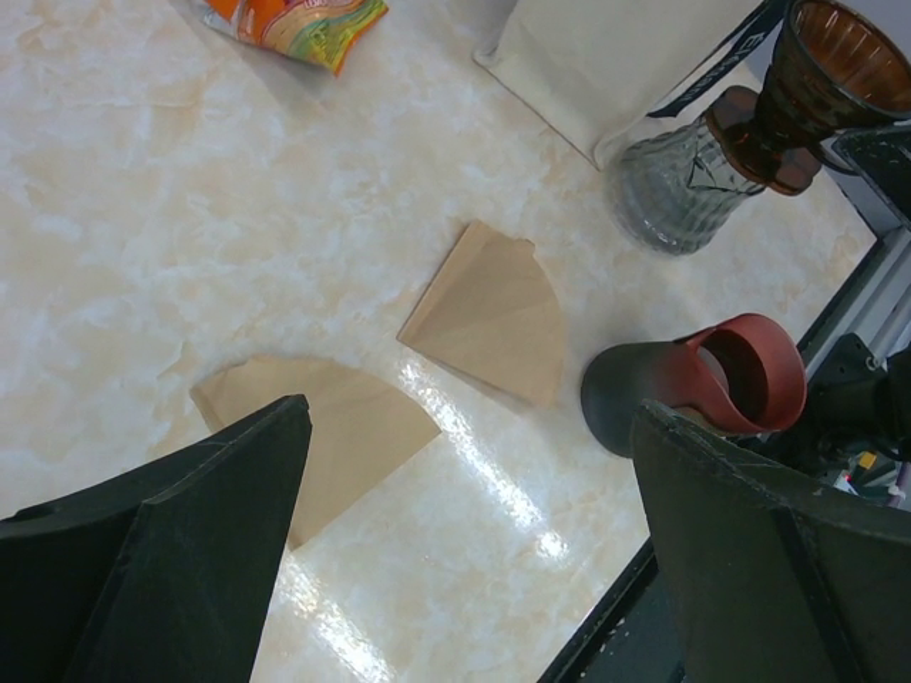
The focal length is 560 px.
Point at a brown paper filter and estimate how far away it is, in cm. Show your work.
Pixel: (488, 319)
Edge pixels: (473, 376), (533, 243)
Size in the image = sqrt((533 - 473)^2 + (376 - 243)^2) = 146 px
Real size ≈ 10.6 cm
Depth = focal length * real size / size in the image = 560 * 10.6 / 146 = 40.7 cm
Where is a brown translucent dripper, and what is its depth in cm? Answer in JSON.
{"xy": [817, 106], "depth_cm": 32.8}
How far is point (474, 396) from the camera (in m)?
0.398
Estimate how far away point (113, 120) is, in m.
0.354
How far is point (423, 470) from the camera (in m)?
0.372
